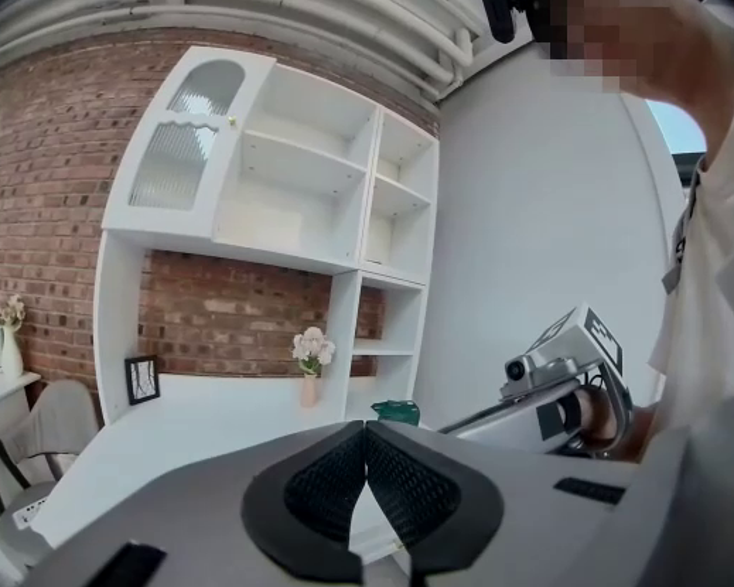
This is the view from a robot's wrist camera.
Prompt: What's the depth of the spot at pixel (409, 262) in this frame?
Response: Roughly 860 mm.

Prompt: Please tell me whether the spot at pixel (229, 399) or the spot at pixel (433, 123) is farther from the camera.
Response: The spot at pixel (433, 123).

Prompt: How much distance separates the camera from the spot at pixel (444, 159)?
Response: Roughly 1203 mm.

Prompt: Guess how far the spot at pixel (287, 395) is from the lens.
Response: Roughly 747 mm.

